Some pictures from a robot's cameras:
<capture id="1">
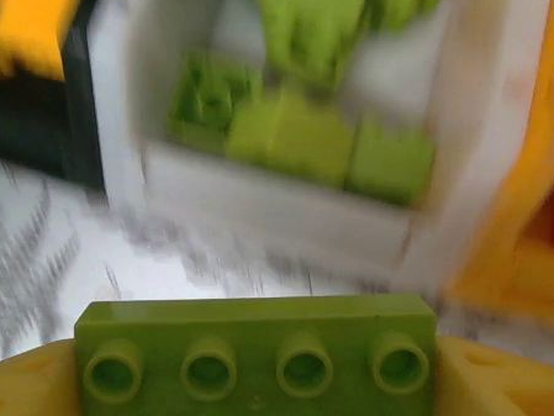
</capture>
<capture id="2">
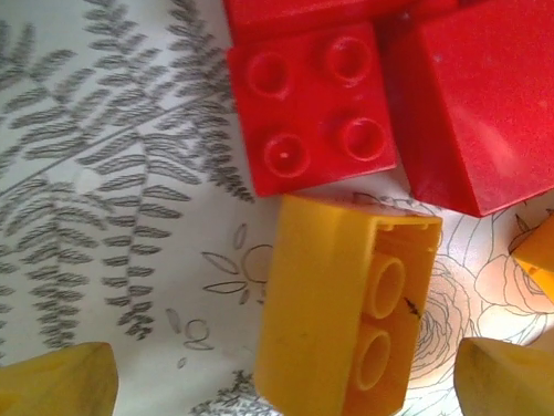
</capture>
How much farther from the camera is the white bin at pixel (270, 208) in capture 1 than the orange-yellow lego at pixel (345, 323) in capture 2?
8.1 centimetres.
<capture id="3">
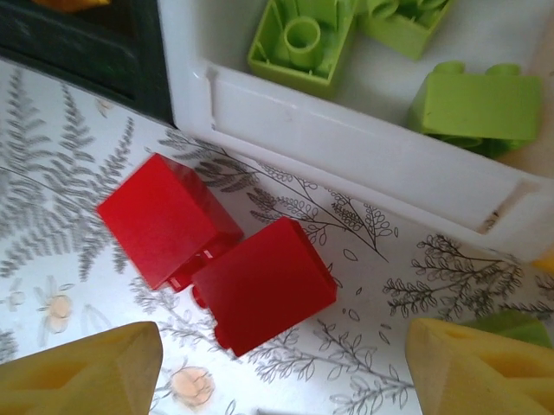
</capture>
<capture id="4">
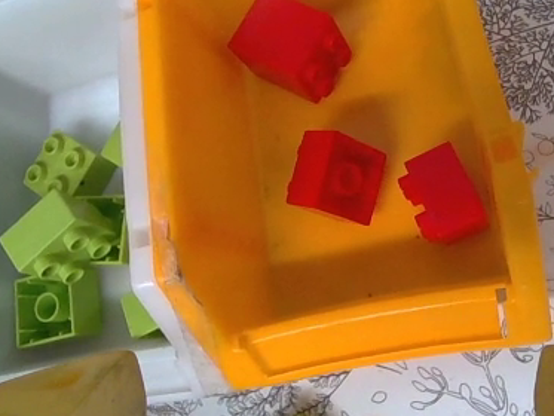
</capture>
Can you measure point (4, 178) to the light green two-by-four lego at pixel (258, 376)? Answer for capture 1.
Around 17.9 centimetres.
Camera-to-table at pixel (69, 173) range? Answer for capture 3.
Around 16.2 centimetres.
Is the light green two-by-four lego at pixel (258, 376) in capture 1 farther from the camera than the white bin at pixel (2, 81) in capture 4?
No.
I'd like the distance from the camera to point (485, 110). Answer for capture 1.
Around 12.8 centimetres.
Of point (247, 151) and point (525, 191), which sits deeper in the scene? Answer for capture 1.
Point (247, 151).
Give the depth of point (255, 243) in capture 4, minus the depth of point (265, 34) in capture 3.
13.3 centimetres.
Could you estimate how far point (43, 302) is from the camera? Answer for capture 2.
Around 10.9 centimetres.
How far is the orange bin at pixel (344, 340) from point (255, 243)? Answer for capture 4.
Around 6.4 centimetres.
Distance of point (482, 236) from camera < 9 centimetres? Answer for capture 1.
No.
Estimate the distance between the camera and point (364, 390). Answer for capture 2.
Around 9.4 centimetres.
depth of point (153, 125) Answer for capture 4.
Around 20.9 centimetres.
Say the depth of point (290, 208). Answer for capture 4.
Around 26.5 centimetres.
